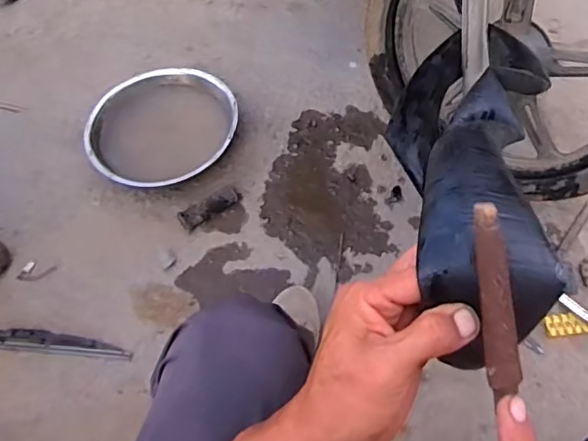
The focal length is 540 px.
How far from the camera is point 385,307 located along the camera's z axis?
320mm

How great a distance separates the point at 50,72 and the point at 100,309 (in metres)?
0.573

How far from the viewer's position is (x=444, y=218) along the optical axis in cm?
32.6

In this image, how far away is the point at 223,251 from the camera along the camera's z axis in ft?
3.315

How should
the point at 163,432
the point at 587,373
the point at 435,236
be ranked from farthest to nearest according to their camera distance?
the point at 587,373
the point at 163,432
the point at 435,236

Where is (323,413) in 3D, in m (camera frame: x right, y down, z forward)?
(0.018, 0.105, 0.309)

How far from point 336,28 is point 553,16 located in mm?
573

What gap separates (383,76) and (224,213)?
15.98 inches

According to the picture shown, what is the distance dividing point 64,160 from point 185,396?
0.864 metres

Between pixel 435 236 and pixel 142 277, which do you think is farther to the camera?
pixel 142 277

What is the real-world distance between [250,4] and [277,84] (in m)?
0.297

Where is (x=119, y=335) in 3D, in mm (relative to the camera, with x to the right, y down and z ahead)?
(-279, 186, 963)

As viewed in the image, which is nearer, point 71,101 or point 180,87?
point 180,87

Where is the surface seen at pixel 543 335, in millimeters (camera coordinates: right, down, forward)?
(437, 201, 918)

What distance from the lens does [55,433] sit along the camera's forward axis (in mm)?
905

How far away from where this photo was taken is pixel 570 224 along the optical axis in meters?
1.020

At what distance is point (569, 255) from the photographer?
981 millimetres

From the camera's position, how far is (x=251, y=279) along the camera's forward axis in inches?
39.11

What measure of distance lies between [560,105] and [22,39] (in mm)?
1212

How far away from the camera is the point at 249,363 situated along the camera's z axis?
1.319 ft

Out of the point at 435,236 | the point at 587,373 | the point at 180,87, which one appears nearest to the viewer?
the point at 435,236

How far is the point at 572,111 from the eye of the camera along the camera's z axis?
113.5cm

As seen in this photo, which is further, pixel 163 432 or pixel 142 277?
pixel 142 277
